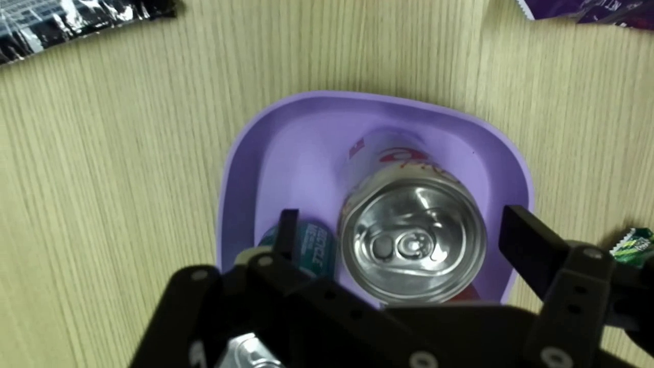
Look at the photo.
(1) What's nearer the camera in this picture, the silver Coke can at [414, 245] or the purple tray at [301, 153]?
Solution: The silver Coke can.
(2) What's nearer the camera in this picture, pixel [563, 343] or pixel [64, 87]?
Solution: Pixel [563, 343].
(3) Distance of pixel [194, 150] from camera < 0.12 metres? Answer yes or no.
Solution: No.
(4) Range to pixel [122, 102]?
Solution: 0.239 metres.
